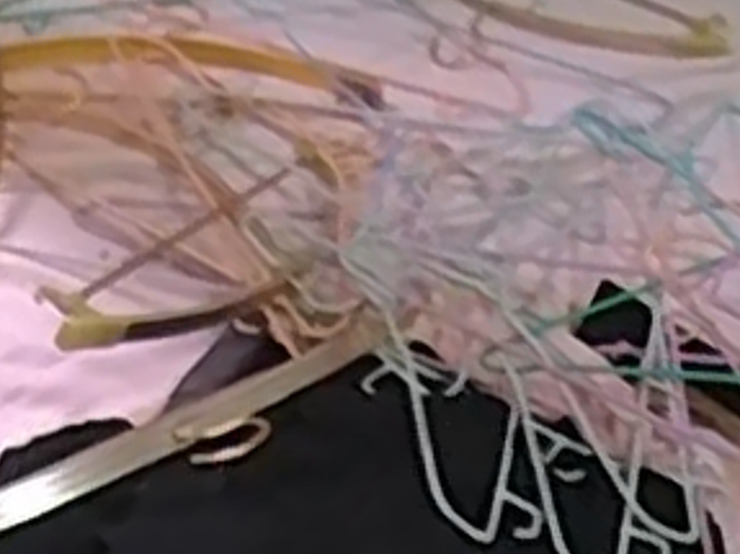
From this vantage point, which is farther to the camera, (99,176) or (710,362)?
(99,176)

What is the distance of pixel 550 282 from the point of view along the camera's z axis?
3.555 ft

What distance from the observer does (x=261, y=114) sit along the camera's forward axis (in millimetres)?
1184

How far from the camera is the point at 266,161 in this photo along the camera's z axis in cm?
115.5

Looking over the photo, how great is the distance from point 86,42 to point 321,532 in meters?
0.561

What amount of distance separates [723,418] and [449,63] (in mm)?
382

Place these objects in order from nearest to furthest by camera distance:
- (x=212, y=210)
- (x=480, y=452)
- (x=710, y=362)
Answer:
(x=480, y=452) → (x=710, y=362) → (x=212, y=210)

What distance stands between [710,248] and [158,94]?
0.442 m

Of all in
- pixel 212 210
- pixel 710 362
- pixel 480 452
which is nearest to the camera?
pixel 480 452

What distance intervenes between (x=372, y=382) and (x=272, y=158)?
24.2cm

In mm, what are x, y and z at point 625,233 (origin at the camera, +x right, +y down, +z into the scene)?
(190, -32, 1138)

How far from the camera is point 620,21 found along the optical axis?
124.0 centimetres

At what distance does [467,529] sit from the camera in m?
0.843

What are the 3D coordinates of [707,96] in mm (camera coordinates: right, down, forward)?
(262, -140, 1179)

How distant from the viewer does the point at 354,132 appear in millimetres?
1169

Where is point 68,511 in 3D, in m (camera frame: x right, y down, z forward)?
(-0.162, 0.126, 0.859)

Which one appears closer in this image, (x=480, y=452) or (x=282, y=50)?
(x=480, y=452)

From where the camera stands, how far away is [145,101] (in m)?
1.201

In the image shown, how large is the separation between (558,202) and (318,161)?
181 millimetres

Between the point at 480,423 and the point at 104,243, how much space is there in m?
0.351

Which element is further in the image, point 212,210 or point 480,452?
point 212,210

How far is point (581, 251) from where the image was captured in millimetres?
1147

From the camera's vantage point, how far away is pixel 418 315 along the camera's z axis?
41.56 inches
